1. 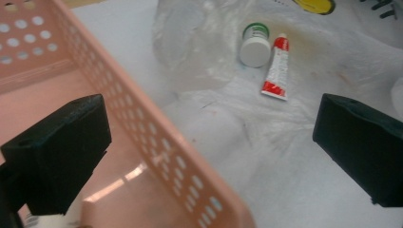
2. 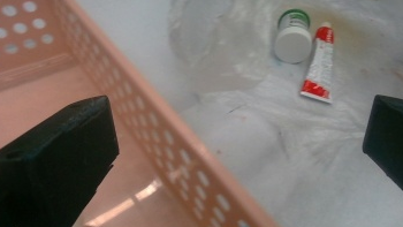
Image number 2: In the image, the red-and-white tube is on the right.
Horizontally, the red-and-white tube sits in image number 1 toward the right.
